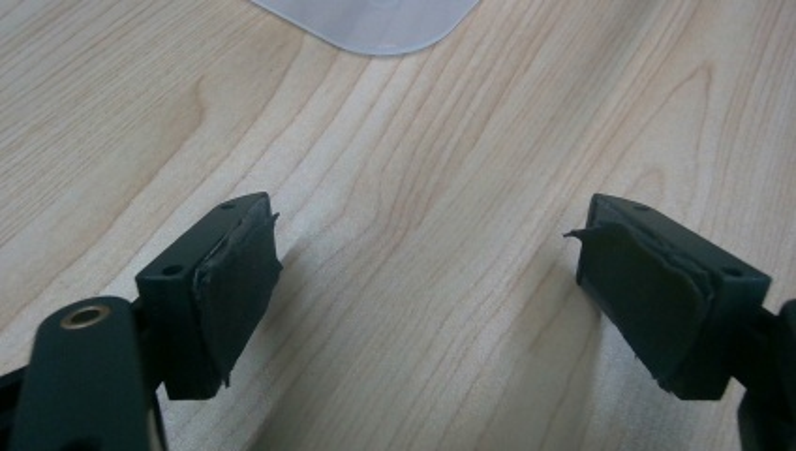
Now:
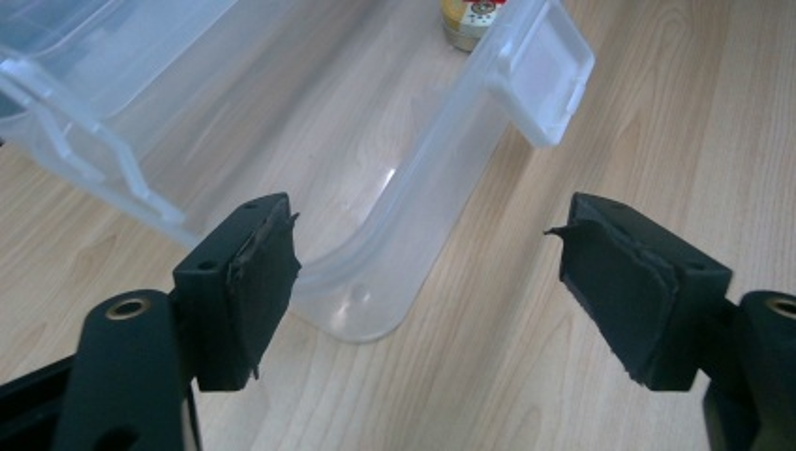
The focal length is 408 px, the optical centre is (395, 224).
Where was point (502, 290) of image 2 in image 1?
[602, 28]
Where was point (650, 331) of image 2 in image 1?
on the gripper
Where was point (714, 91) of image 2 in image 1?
out of view
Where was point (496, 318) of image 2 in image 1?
[593, 58]
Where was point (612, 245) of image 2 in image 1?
on the gripper
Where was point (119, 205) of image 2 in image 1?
out of view
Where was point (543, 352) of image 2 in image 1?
[665, 107]
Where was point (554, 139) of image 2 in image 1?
out of view
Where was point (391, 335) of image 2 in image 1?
[424, 56]
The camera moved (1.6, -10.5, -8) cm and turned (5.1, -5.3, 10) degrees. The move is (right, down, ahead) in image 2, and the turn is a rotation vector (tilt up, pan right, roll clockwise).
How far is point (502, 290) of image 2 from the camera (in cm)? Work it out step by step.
In image 1: (602, 28)
Lens distortion: small
Corrected for the turn = (602, 28) rotated by (-5.1, 5.3, -10) degrees = (606, 27)
Parallax in y = 27 - 290 = -263 px
Pixels from centre = 27 - 224 = -197 px
Depth = (focal length * move down - pixels from centre * move ahead) / parallax = (408 * (-10.5) - (-197) * (-8)) / (-263) = (-4284 - 1576) / (-263) = -5860 / (-263) = 22.3 cm
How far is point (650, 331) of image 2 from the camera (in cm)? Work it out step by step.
In image 1: it moves with the camera, so can't triangulate
Estimated depth ~ 7.5 cm
